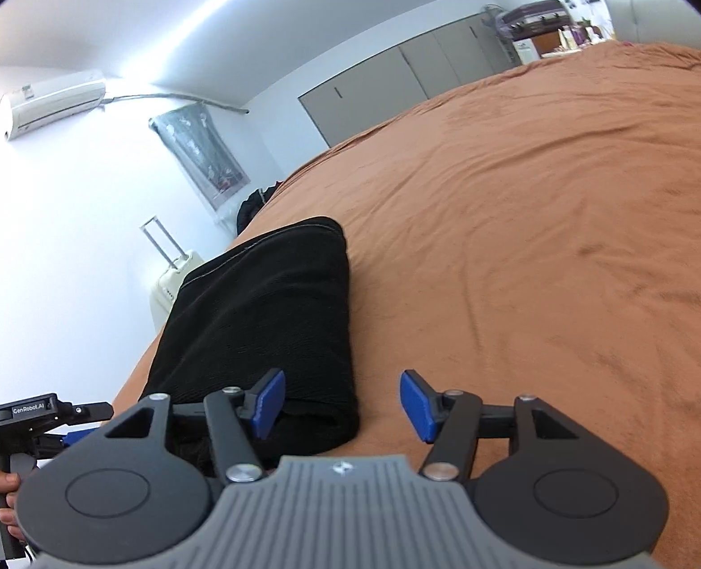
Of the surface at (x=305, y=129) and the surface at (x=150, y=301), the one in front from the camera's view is the surface at (x=150, y=301).
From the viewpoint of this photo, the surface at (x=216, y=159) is 9.7 feet away.
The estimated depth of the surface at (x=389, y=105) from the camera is 11.8 feet.
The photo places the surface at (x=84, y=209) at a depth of 4.9 feet.
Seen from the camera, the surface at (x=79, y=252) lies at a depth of 4.6 feet.
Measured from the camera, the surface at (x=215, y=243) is 8.4 feet away.
